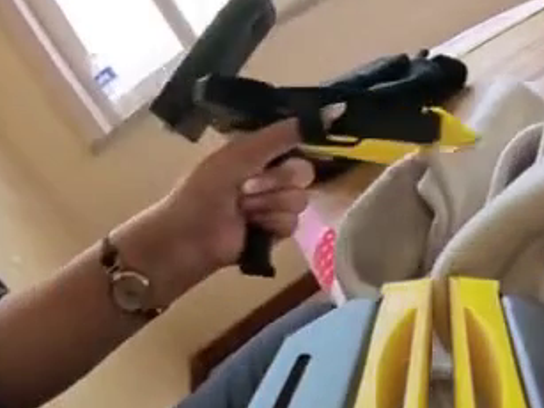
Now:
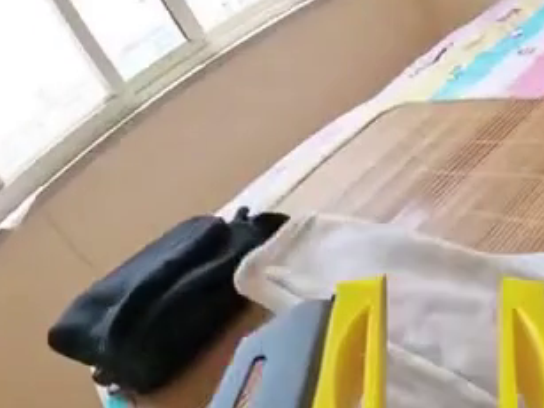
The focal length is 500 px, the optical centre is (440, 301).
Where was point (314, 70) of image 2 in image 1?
out of view
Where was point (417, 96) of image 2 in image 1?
out of view
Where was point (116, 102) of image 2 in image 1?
out of view
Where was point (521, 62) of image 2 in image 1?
out of view
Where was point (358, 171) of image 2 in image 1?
[524, 42]
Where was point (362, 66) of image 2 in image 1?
out of view
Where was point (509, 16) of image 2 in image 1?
out of view
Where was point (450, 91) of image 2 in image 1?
out of view
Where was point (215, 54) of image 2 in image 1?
out of view
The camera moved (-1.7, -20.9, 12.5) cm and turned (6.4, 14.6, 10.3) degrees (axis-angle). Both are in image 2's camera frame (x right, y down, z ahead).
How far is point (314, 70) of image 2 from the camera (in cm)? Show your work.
Same point in image 1: out of view, so can't triangulate
Estimated depth ≈ 171.7 cm
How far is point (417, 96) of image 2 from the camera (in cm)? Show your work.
Same point in image 1: out of view, so can't triangulate
Estimated depth ≈ 120.9 cm
